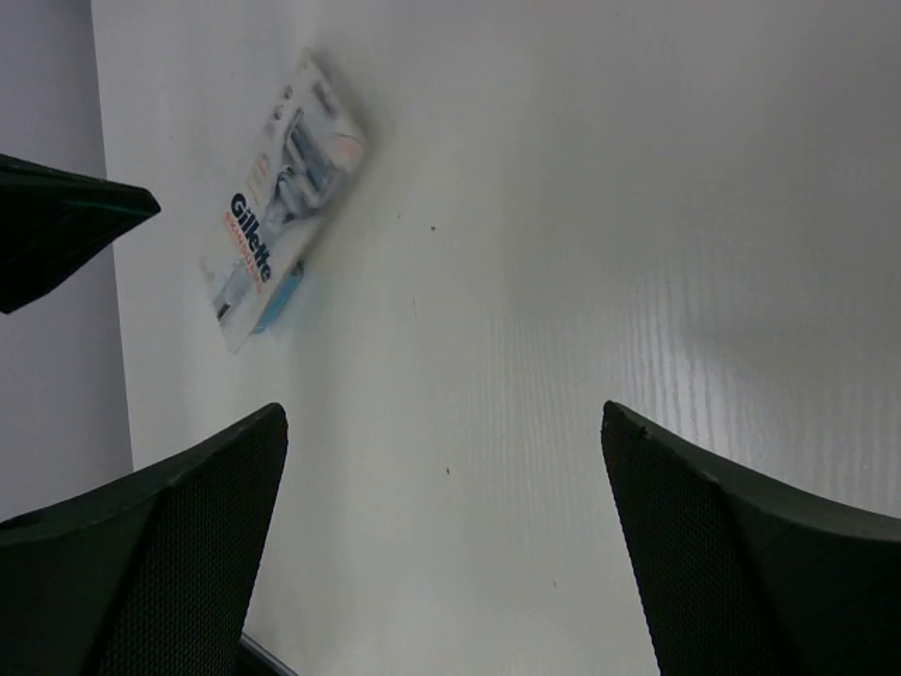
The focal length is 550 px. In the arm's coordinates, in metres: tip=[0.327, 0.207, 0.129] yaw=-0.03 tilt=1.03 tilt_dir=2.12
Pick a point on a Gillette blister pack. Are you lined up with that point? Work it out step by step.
Gillette blister pack: pixel (307, 154)
Spot straight below the gripper: (629, 373)
Offset right in the picture ≈ -0.206 m
Offset up in the picture ≈ 0.126 m
Picture right, in the arm's axes = (cos(yaw), sin(yaw)) = (cos(-0.03), sin(-0.03)) = (1.000, -0.030)
Picture up, in the arm's axes = (-sin(yaw), cos(yaw)) = (0.030, 1.000)
Move = offset right × picture right + offset up × picture up = -0.206 × (1.000, -0.030) + 0.126 × (0.030, 1.000) = (-0.202, 0.132) m
New position = tip + move = (0.327, 0.207) + (-0.202, 0.132) = (0.125, 0.339) m
Length of the move = √((-0.202)² + 0.132²) = 0.241 m
Lined up (within 0.02 m)? 0.241 ≥ 0.02, so no
